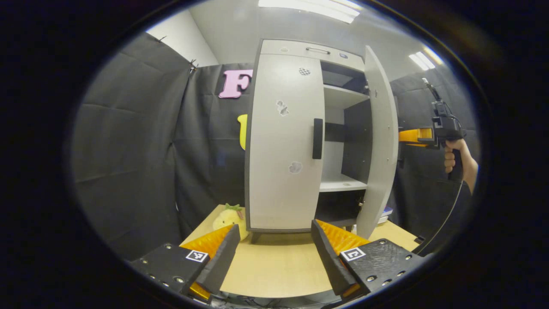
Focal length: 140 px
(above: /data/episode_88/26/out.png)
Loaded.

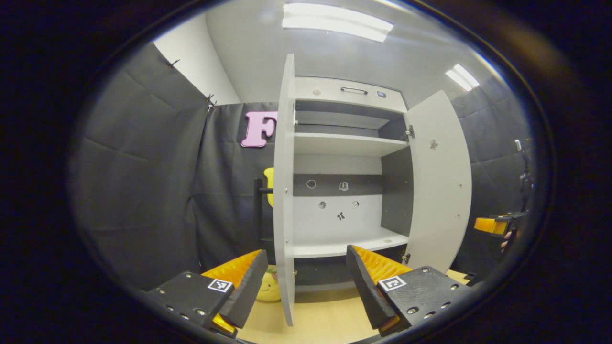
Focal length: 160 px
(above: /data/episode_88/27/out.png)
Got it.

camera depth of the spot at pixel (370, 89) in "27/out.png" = 16.6 inches
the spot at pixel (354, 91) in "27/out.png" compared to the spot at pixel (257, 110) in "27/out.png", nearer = The spot at pixel (354, 91) in "27/out.png"
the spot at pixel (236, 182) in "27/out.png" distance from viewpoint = 31.8 inches
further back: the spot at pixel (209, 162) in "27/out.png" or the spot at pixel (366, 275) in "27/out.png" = The spot at pixel (209, 162) in "27/out.png"
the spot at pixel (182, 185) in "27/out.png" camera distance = 28.0 inches
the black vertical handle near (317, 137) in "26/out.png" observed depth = 17.4 inches
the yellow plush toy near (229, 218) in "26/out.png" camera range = 23.7 inches
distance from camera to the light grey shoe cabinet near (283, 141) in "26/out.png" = 19.1 inches
